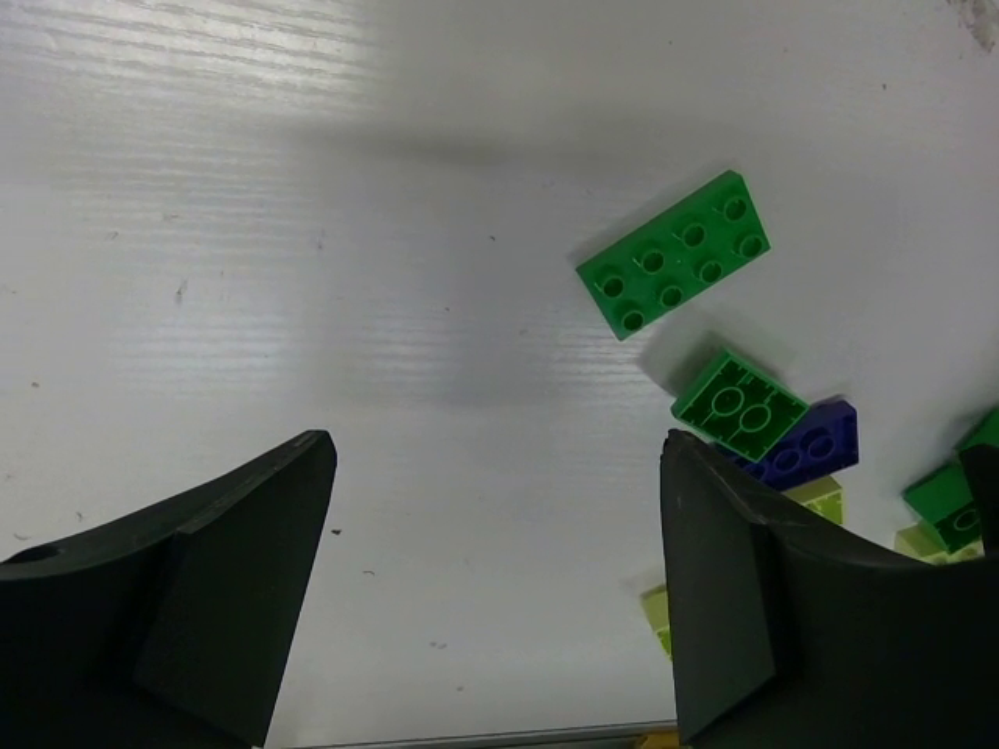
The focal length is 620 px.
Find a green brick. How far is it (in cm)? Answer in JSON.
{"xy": [942, 500], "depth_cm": 28.9}
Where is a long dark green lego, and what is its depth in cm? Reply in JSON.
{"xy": [709, 234], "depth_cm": 21.1}
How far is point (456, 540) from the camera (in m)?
0.278
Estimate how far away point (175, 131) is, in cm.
18.1
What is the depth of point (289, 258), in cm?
20.5
